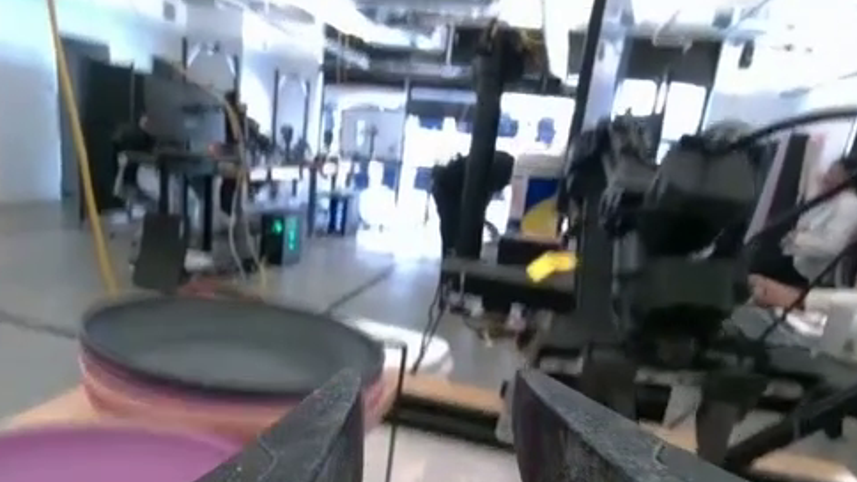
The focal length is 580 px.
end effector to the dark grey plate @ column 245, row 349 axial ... 28.5cm
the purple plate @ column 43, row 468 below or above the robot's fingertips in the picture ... below
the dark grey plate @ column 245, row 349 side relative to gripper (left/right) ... left
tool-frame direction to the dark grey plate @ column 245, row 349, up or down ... down
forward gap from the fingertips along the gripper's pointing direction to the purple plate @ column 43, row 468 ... 14.1cm
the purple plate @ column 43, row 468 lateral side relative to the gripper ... left
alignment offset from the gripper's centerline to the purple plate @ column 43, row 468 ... left by 18.2cm, then down by 11.8cm
